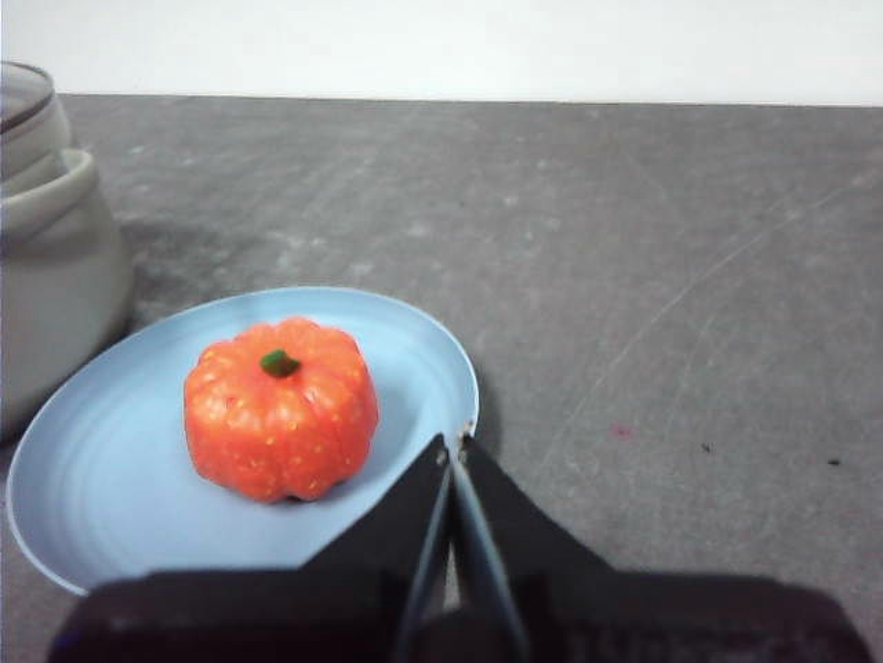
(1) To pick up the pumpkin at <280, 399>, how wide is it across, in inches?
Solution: around 3.0 in
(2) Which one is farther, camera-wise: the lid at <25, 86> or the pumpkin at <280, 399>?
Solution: the lid
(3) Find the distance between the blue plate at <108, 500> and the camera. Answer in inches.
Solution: around 10.6 in
